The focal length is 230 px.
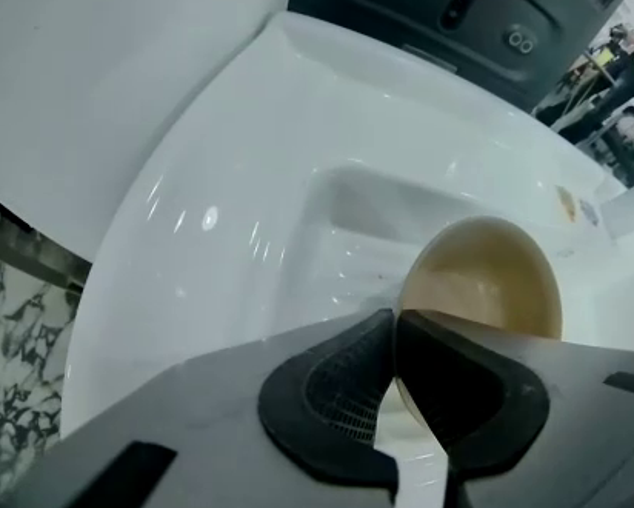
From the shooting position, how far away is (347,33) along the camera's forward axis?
130 millimetres

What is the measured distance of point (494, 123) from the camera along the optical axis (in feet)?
0.459

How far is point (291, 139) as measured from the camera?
112 mm

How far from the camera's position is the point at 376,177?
0.128m

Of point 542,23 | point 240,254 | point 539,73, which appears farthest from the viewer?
point 539,73

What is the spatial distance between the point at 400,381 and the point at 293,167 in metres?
0.116

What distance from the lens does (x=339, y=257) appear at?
0.160 meters

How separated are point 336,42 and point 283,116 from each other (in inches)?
3.33

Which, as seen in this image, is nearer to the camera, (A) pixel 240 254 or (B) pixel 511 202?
(A) pixel 240 254

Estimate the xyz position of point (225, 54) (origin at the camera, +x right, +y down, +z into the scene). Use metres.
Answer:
(-0.064, -0.113, 0.113)

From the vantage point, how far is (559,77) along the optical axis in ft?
0.611

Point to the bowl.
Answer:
(491, 276)

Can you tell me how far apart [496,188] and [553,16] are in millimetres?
329

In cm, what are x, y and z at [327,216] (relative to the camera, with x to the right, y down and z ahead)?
(0.6, -2.5, 15.7)

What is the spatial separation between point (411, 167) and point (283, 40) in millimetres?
125

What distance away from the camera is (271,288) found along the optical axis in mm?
98

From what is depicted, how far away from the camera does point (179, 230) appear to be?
0.307ft

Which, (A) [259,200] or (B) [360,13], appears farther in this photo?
(B) [360,13]
